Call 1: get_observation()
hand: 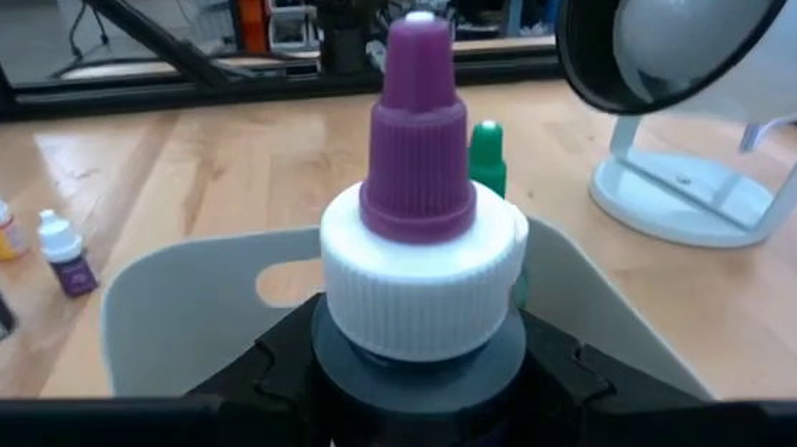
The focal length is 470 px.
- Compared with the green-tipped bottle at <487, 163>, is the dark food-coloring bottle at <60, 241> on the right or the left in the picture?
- left
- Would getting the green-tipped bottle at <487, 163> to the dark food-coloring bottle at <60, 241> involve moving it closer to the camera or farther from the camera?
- farther
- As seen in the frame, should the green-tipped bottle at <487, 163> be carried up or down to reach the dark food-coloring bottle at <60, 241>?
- down
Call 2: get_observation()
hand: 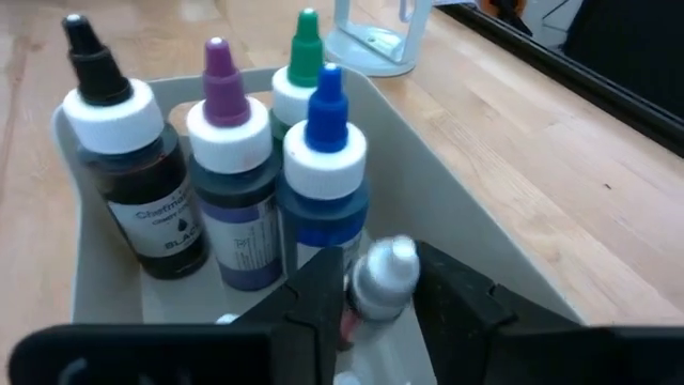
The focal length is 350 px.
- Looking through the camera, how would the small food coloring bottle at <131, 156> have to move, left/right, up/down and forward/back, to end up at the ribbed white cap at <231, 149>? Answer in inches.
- right: 1.6 inches, then up: 0.0 inches, then back: 0.5 inches
